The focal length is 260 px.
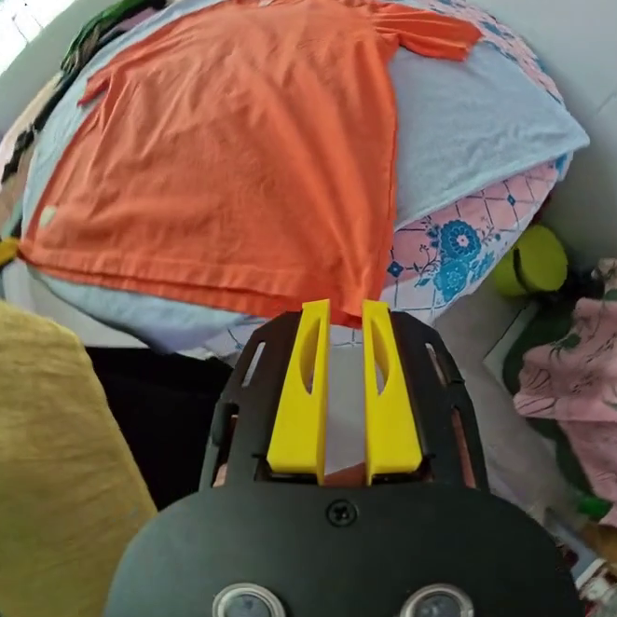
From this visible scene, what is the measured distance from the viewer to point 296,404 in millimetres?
74

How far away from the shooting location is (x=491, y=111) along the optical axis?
260 mm

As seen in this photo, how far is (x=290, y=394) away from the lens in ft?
0.251

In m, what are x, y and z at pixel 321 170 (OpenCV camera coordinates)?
(0.010, -0.147, 0.255)

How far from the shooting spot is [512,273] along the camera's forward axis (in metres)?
0.853

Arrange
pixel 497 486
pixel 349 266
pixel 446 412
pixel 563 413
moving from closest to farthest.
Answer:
pixel 446 412 < pixel 349 266 < pixel 563 413 < pixel 497 486

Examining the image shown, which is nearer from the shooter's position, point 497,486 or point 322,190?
point 322,190

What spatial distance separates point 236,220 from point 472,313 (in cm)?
113.1

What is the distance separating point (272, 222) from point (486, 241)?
0.767 feet

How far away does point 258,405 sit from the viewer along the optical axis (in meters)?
0.074

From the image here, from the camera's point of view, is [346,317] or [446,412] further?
[346,317]

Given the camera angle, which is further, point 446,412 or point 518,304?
point 518,304

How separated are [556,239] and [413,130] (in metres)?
1.060

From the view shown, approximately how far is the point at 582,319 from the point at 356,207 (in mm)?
899

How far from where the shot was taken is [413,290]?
242mm

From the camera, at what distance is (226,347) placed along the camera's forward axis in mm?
273

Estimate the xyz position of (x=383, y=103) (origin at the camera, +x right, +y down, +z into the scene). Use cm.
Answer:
(8.8, -27.0, 27.0)

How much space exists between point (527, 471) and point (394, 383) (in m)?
1.518

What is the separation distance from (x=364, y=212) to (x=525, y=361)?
959mm

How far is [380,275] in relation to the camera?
22.8cm

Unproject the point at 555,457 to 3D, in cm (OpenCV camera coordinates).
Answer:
(124.8, 78.4, 80.4)

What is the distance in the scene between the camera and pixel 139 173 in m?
0.285

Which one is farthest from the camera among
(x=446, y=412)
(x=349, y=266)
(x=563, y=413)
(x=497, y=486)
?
(x=497, y=486)
